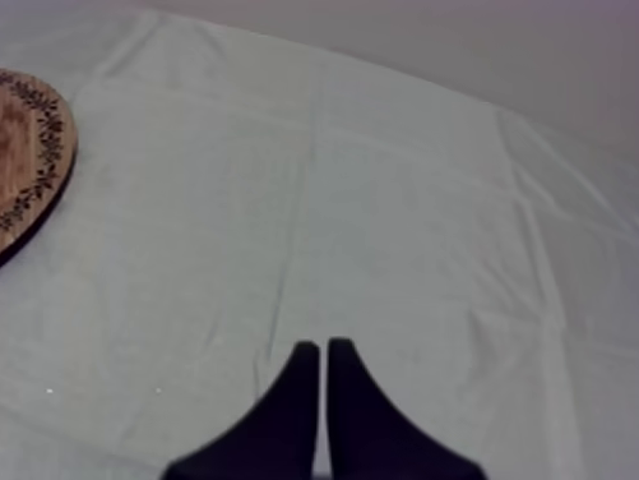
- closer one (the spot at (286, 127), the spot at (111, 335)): The spot at (111, 335).
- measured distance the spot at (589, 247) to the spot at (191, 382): 40 centimeters.
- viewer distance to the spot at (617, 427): 30 centimeters.
